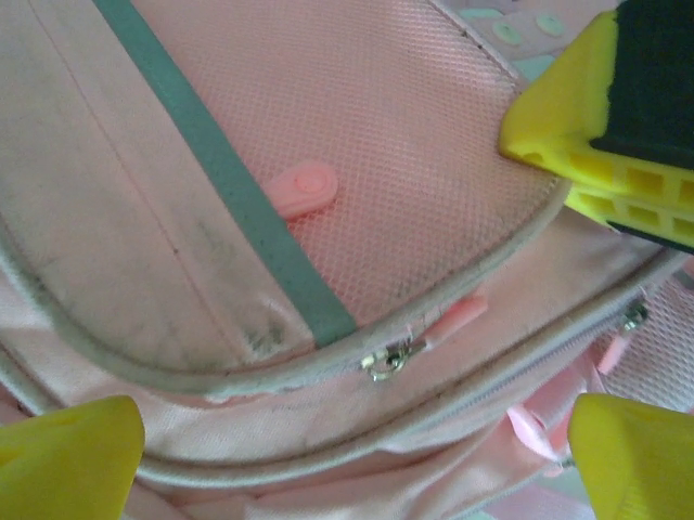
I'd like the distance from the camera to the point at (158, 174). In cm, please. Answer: 10.7 centimeters from the camera.
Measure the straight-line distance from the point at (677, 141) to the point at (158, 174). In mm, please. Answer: Roughly 115 millimeters.
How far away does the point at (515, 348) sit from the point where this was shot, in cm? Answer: Maybe 12.5 centimeters.
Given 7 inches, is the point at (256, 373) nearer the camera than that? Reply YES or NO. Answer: YES.
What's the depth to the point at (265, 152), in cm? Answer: 11.5 centimeters or so.
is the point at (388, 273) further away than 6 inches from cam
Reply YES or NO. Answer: NO.
